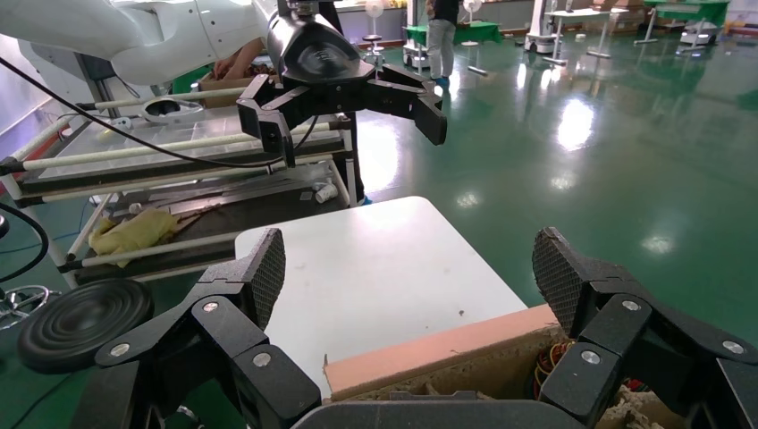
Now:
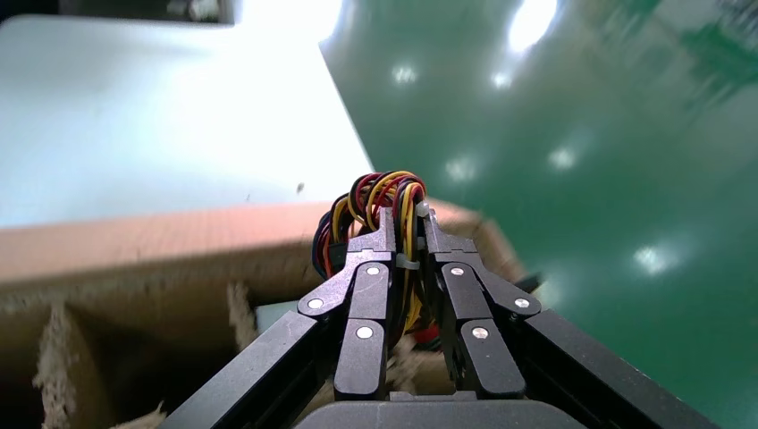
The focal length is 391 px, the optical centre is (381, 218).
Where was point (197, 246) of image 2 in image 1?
[482, 343]
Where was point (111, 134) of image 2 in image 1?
[322, 296]
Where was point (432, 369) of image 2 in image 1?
[650, 400]
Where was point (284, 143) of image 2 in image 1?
[438, 280]
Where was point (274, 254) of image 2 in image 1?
[524, 342]
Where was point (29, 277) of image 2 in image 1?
[416, 369]
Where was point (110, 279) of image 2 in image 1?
[448, 367]
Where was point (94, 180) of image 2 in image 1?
[322, 331]
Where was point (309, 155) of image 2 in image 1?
[459, 286]
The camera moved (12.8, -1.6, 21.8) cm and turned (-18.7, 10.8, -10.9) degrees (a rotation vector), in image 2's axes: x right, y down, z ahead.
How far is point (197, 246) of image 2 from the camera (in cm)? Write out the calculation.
Match in image 1: (482, 343)
Lens distortion: small
Without the rotation = (482, 343) rotated by (18.7, -10.8, 10.9) degrees = (391, 219)
Disparity in x = 391 - 197 = 194 px
Pixels from centre = 391 - 381 = 10 px
Depth = (focal length * move right - pixels from centre * move ahead) / disparity = (391 * 12.8 - 10 * 21.8) / 194 = (5004.8 - 218) / 194 = 4786.8 / 194 = 24.7 cm
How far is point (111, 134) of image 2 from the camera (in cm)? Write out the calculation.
Match in image 1: (322, 296)
Lens distortion: small
Without the rotation = (322, 296) rotated by (18.7, -10.8, 10.9) degrees = (242, 148)
Disparity in x = 242 - 111 = 131 px
Pixels from centre = 242 - 381 = -139 px
Depth = (focal length * move right - pixels from centre * move ahead) / disparity = (391 * 12.8 - (-139) * 21.8) / 131 = (5004.8 - (-3030.2)) / 131 = 8035 / 131 = 61.3 cm
